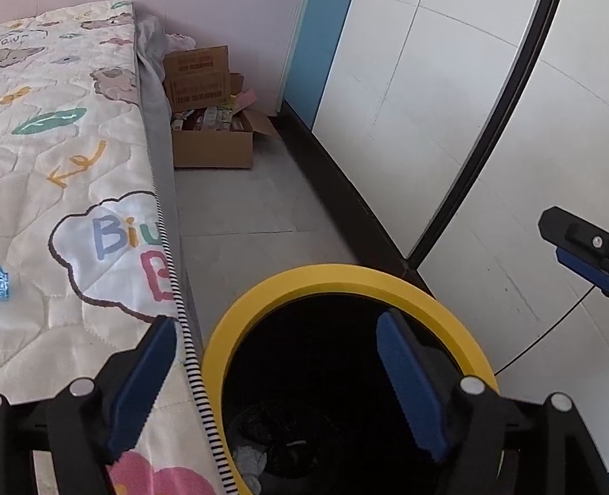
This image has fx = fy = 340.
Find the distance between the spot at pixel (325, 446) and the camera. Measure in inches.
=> Approx. 16.1 inches
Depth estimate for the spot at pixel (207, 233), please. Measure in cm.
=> Approx. 108.3 centimeters
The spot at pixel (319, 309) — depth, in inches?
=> Approx. 12.9 inches
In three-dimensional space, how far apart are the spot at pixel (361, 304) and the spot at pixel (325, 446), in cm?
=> Approx. 22.9 centimeters
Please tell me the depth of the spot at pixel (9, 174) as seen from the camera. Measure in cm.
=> Approx. 24.5 centimeters
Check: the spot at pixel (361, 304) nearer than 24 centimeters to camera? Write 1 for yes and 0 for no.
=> 0
